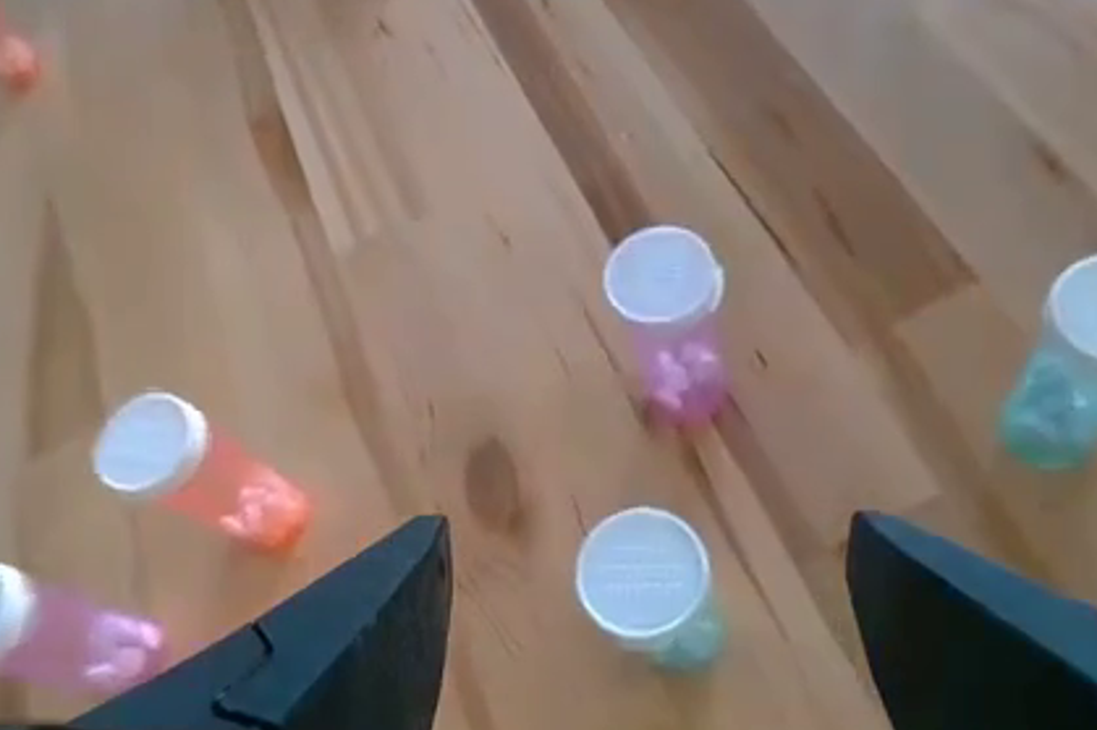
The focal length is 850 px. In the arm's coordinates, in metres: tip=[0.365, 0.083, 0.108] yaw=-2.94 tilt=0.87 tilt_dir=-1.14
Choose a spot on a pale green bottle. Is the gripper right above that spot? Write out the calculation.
Pale green bottle: at (642, 579)
Spot straight below the gripper: (747, 688)
Error right in the picture ≈ -0.014 m
Error up in the picture ≈ 0.012 m
Picture right, in the arm's axes = (cos(yaw), sin(yaw)) = (cos(-2.94), sin(-2.94)) = (-0.980, -0.200)
Picture up, in the arm's axes = (-sin(yaw), cos(yaw)) = (0.200, -0.980)
Move = error right × picture right + error up × picture up = -0.014 × (-0.980, -0.200) + 0.012 × (0.200, -0.980) = (0.016, -0.009) m
Goal = tip + move = (0.365, 0.083) + (0.016, -0.009) = (0.381, 0.074) m
Distance to move = √(0.016² + (-0.009)²) = 0.018 m
Lined up (within 0.02 m)? 0.018 < 0.02, so yes
